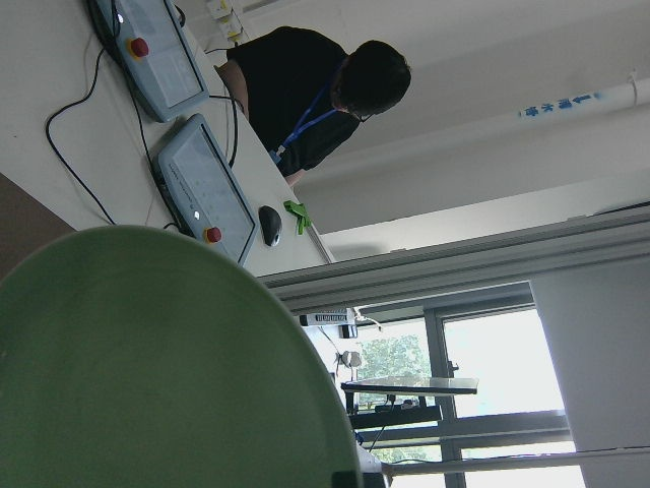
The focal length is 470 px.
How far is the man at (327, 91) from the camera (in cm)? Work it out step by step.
Actual size ~ 41.0 cm
Opposite edges: (286, 27), (353, 131)
Apparent size = sqrt((353 - 286)**2 + (131 - 27)**2) = 124 px
Depth = focal length * actual size / apparent size = 470 * 41.0 / 124 = 155.4 cm
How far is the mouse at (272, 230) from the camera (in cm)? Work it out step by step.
Actual size ~ 10.6 cm
Opposite edges: (267, 206), (275, 245)
Apparent size = sqrt((275 - 267)**2 + (245 - 206)**2) = 40 px
Depth = focal length * actual size / apparent size = 470 * 10.6 / 40 = 124.5 cm
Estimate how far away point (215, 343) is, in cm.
20.0
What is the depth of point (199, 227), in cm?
87.8
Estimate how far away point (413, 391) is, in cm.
113.2
